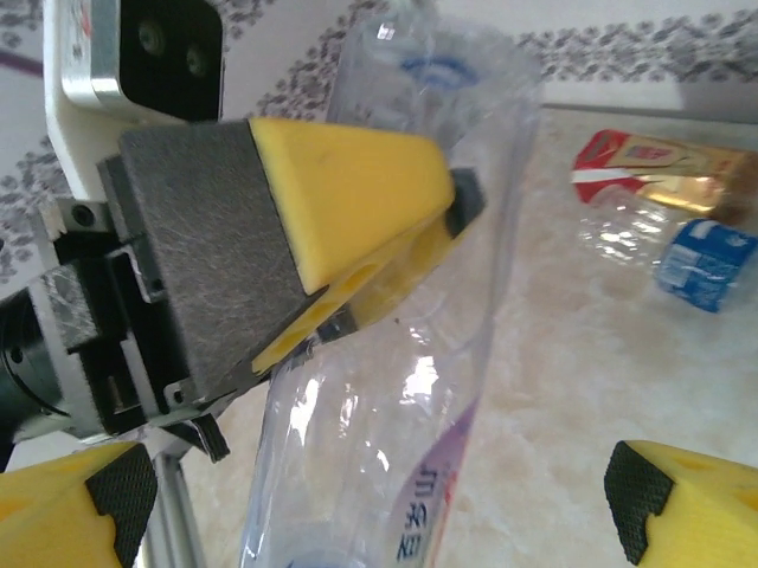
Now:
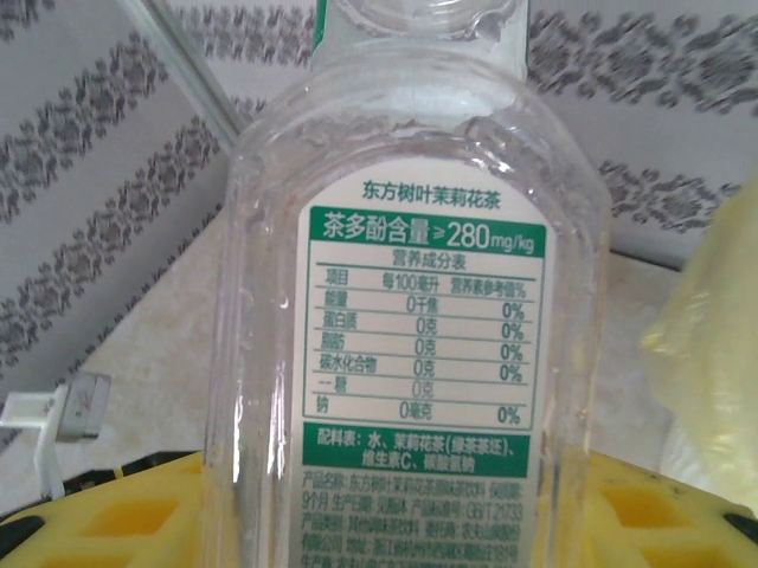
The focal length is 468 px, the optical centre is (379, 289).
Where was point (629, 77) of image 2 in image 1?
out of view
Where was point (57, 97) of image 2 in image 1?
[305, 55]
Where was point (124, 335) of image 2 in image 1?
hidden
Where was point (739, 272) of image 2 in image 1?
out of view
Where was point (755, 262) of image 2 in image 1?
out of view
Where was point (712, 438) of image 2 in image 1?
out of view
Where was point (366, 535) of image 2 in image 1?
out of view
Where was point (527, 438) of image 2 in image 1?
moved
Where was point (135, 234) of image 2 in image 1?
hidden
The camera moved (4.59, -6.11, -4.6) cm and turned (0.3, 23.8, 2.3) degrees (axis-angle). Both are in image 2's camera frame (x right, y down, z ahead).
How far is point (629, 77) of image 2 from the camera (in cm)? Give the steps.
Match in image 1: out of view, so can't triangulate
Depth by eye ~ 34.7 cm
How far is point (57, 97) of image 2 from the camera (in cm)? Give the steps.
Match in image 1: (305, 55)
Lens distortion: small
Without the rotation = (305, 55) rotated by (-0.3, -23.8, -2.3) degrees = (66, 24)
Disparity in y = 24 - 97 = -73 px
Pixels from centre = 24 - 289 = -265 px
Depth = (focal length * move down - pixels from centre * move ahead) / disparity = (468 * (-6.11) - (-265) * (-4.6)) / (-73) = (-2859.48 - 1219) / (-73) = -4078.48 / (-73) = 55.9 cm
